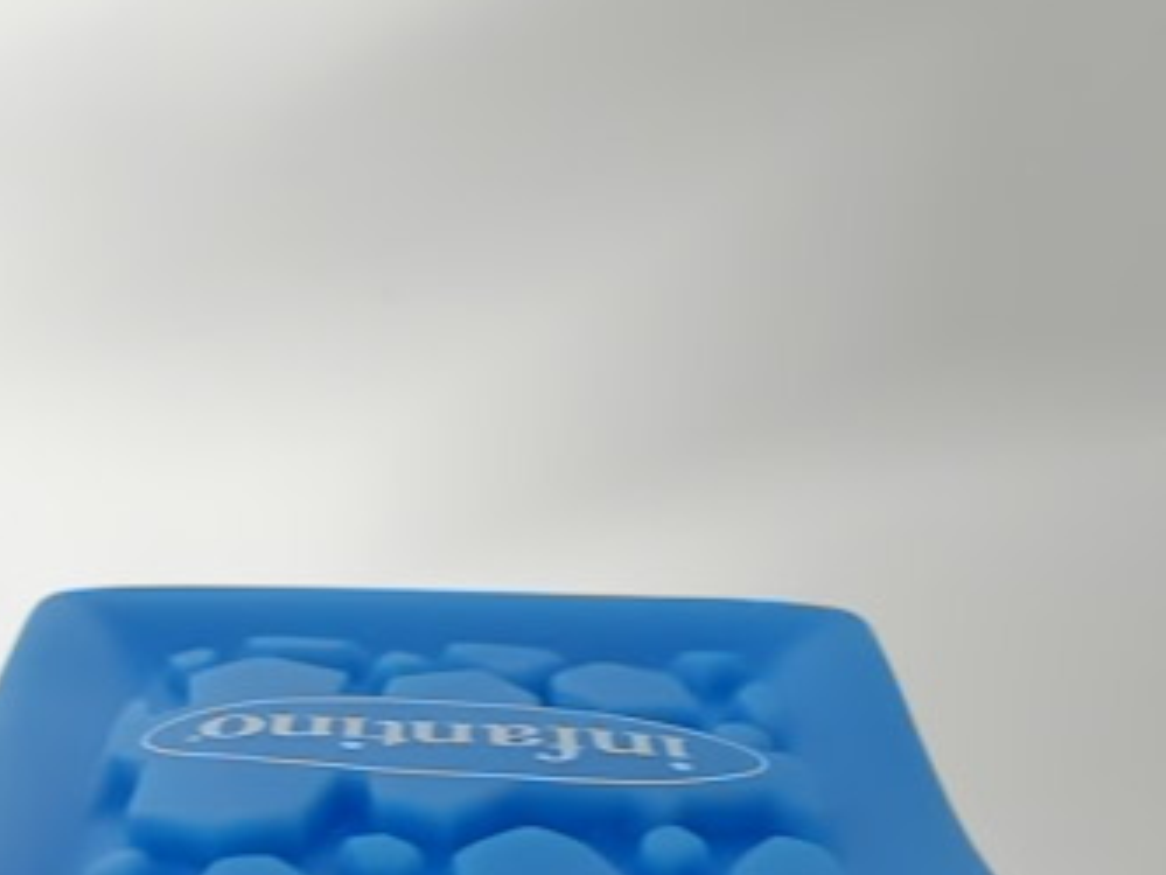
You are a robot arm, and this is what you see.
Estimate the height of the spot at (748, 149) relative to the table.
It's 0 millimetres up.
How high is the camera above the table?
The camera is at 237 millimetres.
